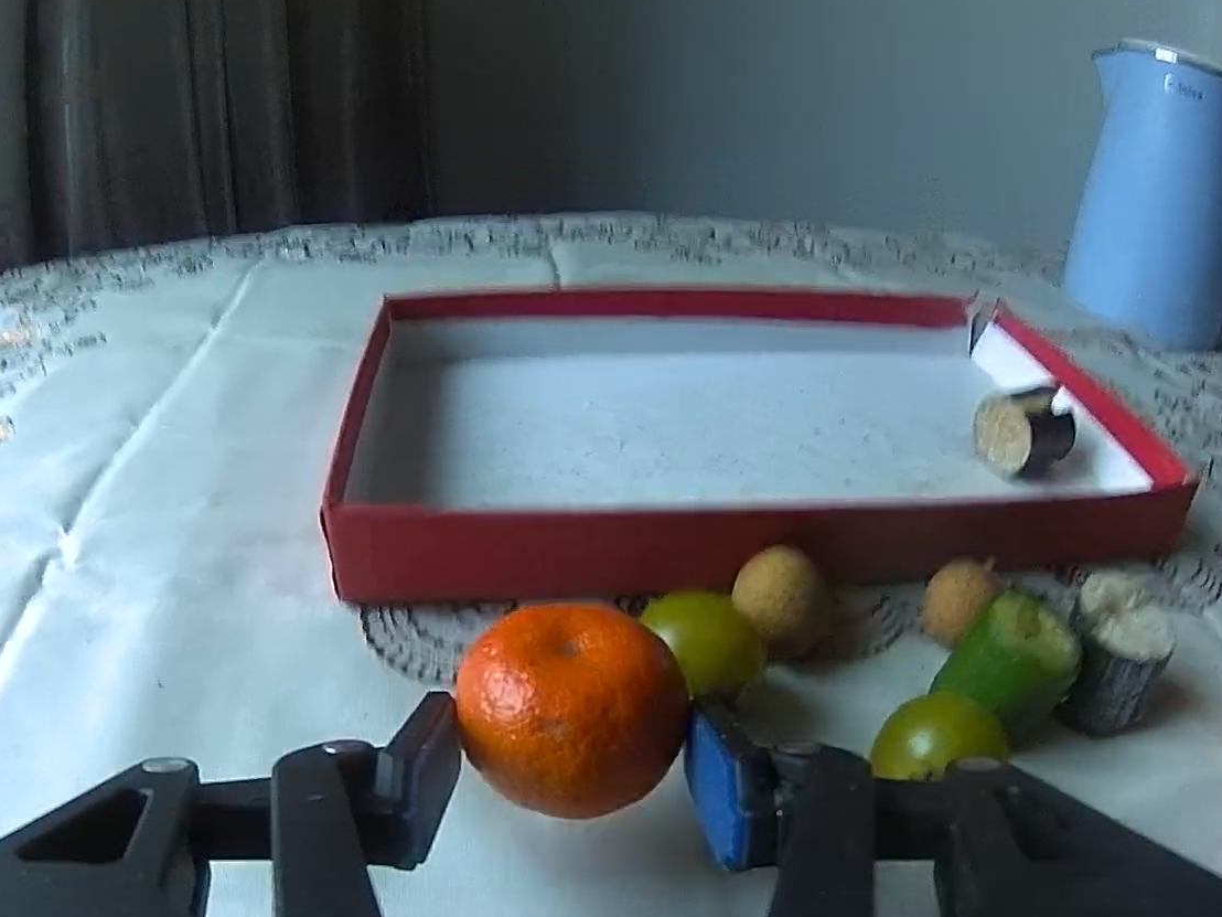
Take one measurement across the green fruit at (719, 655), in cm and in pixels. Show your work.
Physical size ≈ 3.0 cm
Edges: (676, 592), (744, 692)
Size in the image = √((744 - 676)² + (692 - 592)²) = 121 px
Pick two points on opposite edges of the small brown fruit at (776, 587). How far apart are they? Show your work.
Physical size ≈ 3.0 cm
Edges: (753, 555), (816, 644)
Size in the image = √((816 - 753)² + (644 - 555)²) = 109 px
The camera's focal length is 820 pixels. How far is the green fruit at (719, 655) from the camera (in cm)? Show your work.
Distance = focal length × physical size / size in the image = 820 × 3.0 / 121 = 20.3 cm
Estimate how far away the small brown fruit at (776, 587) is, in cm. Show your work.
Distance = focal length × physical size / size in the image = 820 × 3.0 / 109 = 22.6 cm
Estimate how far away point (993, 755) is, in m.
0.158
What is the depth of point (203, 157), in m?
0.798
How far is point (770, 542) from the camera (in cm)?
23.3
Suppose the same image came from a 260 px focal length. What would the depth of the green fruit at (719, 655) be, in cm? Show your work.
Distance = focal length × physical size / size in the image = 260 × 3.0 / 121 = 6.4 cm
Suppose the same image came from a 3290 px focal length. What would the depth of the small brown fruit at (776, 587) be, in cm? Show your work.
Distance = focal length × physical size / size in the image = 3290 × 3.0 / 109 = 90.6 cm
